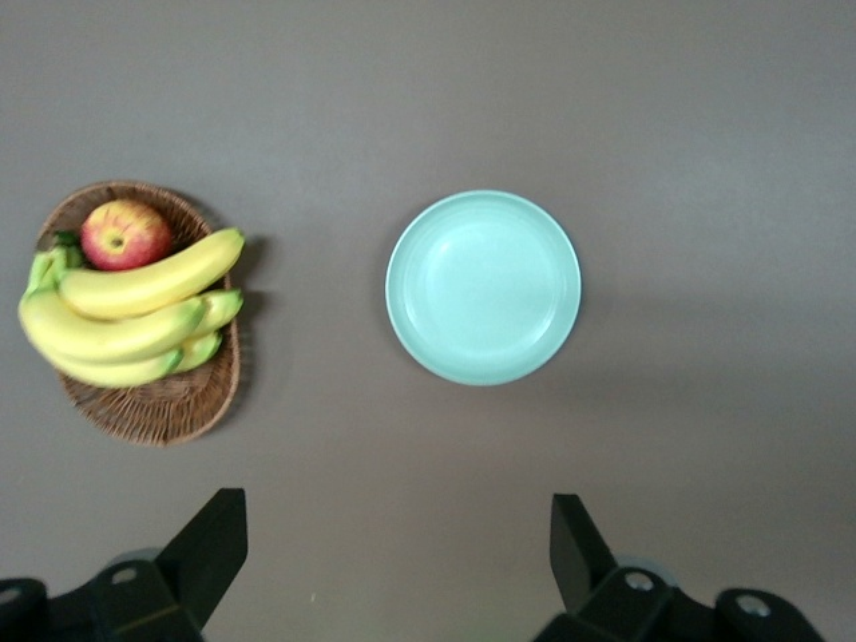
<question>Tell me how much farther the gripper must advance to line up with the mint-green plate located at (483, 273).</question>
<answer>around 15.4 in</answer>
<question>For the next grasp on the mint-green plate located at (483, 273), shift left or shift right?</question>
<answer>right</answer>
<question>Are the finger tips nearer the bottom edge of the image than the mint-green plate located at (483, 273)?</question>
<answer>yes</answer>
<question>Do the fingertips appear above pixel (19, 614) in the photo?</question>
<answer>yes</answer>
